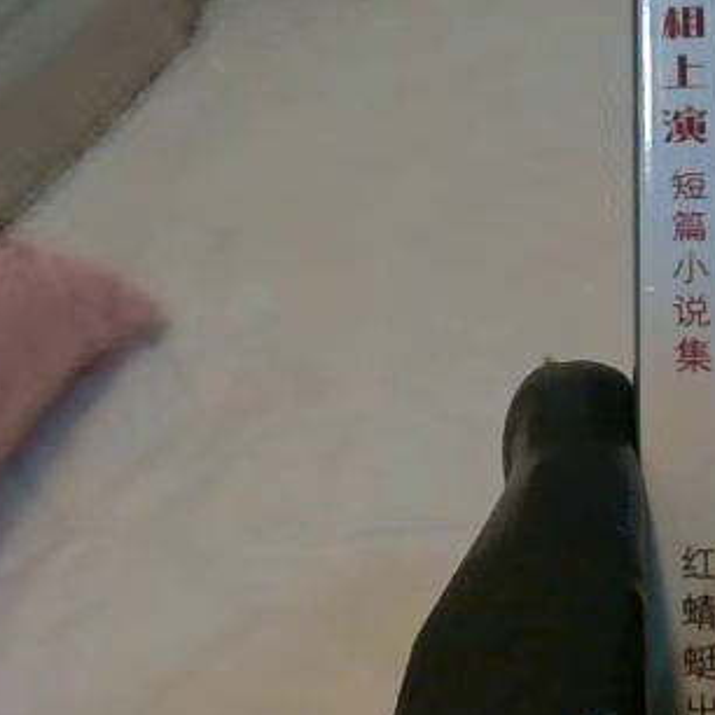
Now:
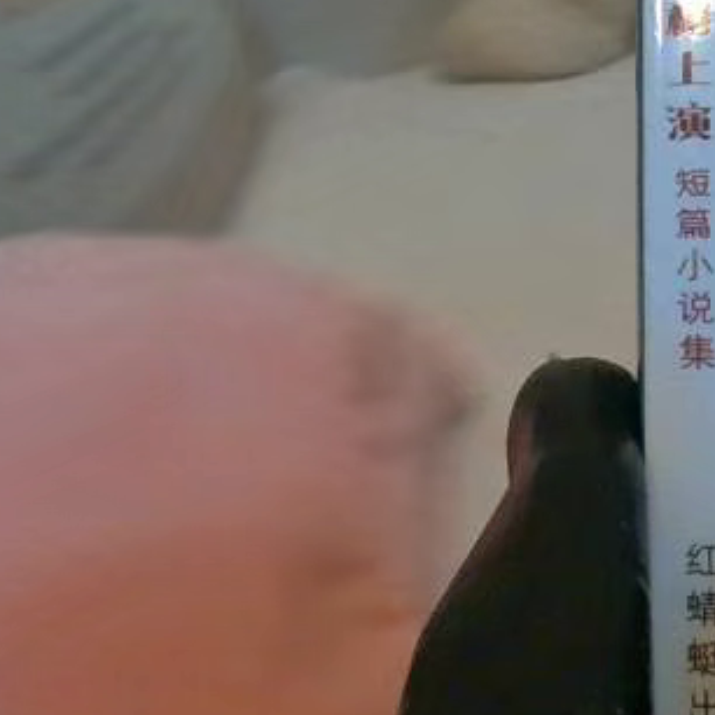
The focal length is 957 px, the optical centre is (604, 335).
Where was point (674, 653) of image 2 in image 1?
moved
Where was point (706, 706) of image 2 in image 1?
moved
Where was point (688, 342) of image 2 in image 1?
moved
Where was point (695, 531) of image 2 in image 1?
moved
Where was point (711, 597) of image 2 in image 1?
moved
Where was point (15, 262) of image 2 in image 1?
out of view
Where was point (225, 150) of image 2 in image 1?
[94, 81]
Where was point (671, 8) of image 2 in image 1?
moved
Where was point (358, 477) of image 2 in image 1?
out of view
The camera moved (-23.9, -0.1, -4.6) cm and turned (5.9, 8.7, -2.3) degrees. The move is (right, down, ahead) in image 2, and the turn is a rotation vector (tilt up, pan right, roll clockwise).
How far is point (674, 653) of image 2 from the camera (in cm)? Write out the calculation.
In image 1: it moved, so can't triangulate
Depth ≈ 7.2 cm
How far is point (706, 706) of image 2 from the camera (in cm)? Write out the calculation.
In image 1: it moved, so can't triangulate
Depth ≈ 7.1 cm
